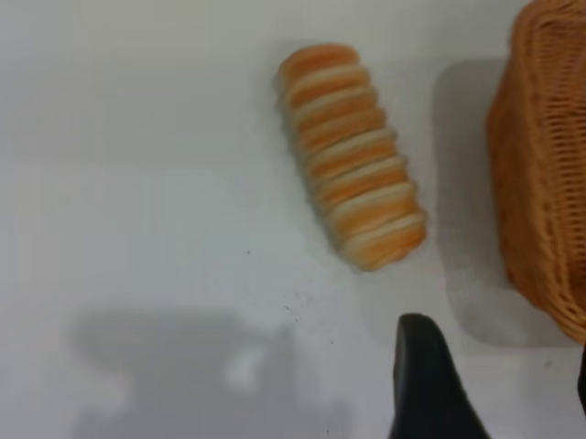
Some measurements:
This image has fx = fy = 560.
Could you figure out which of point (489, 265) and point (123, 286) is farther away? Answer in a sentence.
Out of point (489, 265) and point (123, 286), the one further from the camera is point (489, 265).
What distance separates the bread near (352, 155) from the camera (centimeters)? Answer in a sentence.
Seen from the camera, the bread near (352, 155) lies at a depth of 30.2 centimeters.
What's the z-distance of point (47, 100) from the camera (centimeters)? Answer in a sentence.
From where the picture was taken, point (47, 100) is about 31.0 centimeters away.
